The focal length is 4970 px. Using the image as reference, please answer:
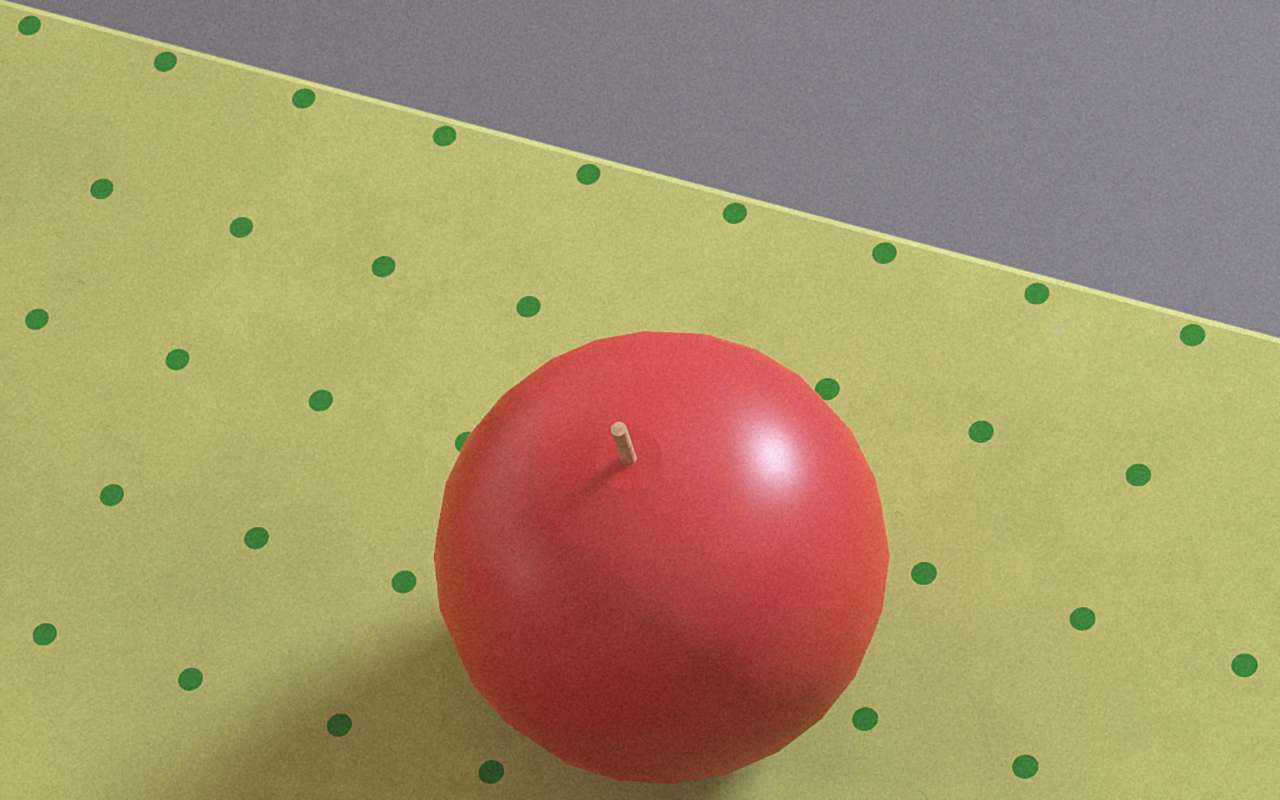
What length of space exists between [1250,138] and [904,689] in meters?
0.911

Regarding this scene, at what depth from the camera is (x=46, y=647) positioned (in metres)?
0.874

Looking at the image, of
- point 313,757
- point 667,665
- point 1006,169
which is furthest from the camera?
point 1006,169

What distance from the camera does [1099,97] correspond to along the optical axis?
1.746 m

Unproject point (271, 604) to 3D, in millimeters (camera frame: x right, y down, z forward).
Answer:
(-65, 36, 871)

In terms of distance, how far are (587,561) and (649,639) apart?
16 mm

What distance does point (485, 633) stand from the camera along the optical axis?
80.3 cm

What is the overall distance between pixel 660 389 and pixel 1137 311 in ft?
0.363

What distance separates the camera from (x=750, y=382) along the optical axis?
0.806 m

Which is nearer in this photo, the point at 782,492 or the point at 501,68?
the point at 782,492

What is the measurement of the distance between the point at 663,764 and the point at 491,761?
0.052 metres

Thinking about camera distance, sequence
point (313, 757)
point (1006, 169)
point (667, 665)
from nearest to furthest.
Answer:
point (667, 665)
point (313, 757)
point (1006, 169)

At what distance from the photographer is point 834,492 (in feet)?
2.629

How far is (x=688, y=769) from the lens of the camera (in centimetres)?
80.9

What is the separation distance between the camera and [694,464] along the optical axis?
2.601 feet

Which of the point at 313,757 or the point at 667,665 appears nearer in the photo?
the point at 667,665

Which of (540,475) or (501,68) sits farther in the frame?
(501,68)

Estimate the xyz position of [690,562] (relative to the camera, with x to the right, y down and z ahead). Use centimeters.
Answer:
(0.8, 2.6, 78.8)

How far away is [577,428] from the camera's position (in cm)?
79.9

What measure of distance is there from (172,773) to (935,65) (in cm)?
94.2

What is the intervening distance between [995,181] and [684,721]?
955 millimetres

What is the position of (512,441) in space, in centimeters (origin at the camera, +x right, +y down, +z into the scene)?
(-2.1, 0.7, 80.5)

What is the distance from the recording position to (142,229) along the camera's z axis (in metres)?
0.912
